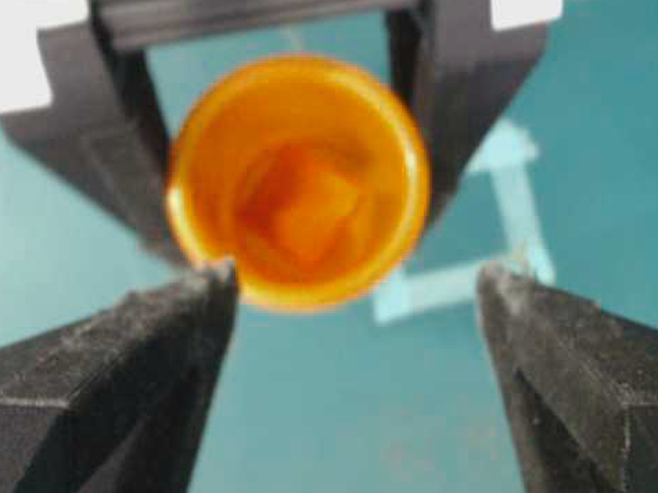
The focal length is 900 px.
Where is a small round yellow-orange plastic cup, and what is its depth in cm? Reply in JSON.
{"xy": [301, 168], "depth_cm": 21.0}
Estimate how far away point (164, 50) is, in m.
0.30
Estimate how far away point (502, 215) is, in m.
0.30
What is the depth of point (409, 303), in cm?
29.5
